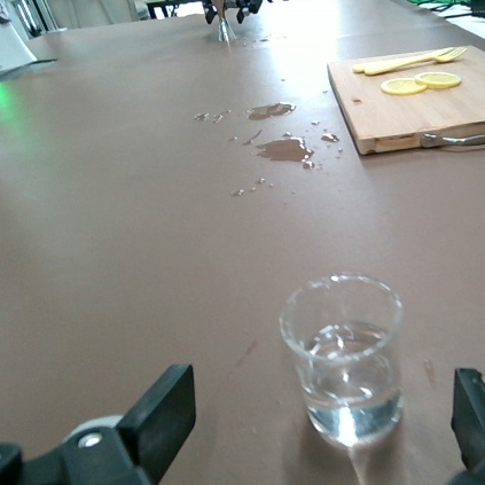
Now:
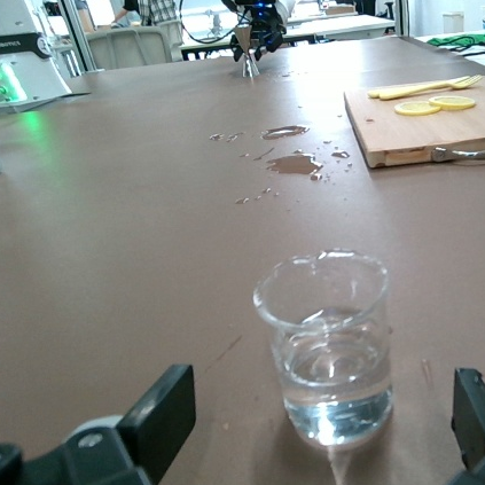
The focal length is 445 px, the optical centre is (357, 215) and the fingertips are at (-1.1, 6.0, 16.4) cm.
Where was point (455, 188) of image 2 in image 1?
[445, 177]
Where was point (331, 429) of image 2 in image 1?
[351, 431]
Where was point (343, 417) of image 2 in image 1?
[361, 421]
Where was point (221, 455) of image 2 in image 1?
[253, 458]
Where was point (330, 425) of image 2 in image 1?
[350, 427]
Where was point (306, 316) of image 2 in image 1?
[321, 329]
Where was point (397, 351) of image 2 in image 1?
[401, 352]
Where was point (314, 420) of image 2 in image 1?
[335, 423]
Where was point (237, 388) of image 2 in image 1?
[260, 393]
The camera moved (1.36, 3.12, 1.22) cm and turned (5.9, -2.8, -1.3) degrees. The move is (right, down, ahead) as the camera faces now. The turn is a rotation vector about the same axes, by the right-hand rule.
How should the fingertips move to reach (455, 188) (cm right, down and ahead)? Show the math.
In image 1: (445, 177)
Lens distortion: small
With the camera's turn undone = (445, 177) rotated by (-5.9, 2.8, 1.3) degrees = (468, 225)
Parallax in y = 225 − 188 = 37 px
Pixels from centre = 225 − 215 = 10 px
Depth = (focal length × move down − pixels from centre × move ahead) ÷ parallax = (445 × 3.12 − 10 × 1.22) ÷ 37 = (1388.4 − 12.2) ÷ 37 = 1376.2 ÷ 37 = 37.2 cm
Right of the camera = (x − centre x) × depth ÷ focal length = (455 − 357) × 37.2 ÷ 445 = 8.2 cm
Down from the camera = (y − centre y) × depth ÷ focal length = (188 − 215) × 37.2 ÷ 445 = -2.3 cm
Offset = (right, down, depth) − fingertips = (8.2, -2.3, 37.2) − (-1.1, 6.0, 16.4) = (9.3, -8.3, 20.8) cm
Would closing now pinch that exact spot? no
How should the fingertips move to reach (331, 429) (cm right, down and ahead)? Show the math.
In image 1: (351, 431)
Lens distortion: small
With the camera's turn undone = (351, 431) rotated by (-5.9, 2.8, 1.3) degrees = (367, 491)
Parallax in y = 491 − 429 = 62 px
Pixels from centre = 491 − 215 = 276 px
Depth = (focal length × move down − pixels from centre × move ahead) ÷ parallax = (445 × 3.12 − 276 × 1.22) ÷ 62 = (1388.4 − 336.72) ÷ 62 = 1051.68 ÷ 62 = 17.0 cm
Right of the camera = (x − centre x) × depth ÷ focal length = (331 − 357) × 17.0 ÷ 445 = -1.0 cm
Down from the camera = (y − centre y) × depth ÷ focal length = (429 − 215) × 17.0 ÷ 445 = 8.2 cm
Offset = (right, down, depth) − fingertips = (-1.0, 8.2, 17.0) − (-1.1, 6.0, 16.4) = (0.1, 2.2, 0.6) cm
Would closing now pinch that exact spot? no
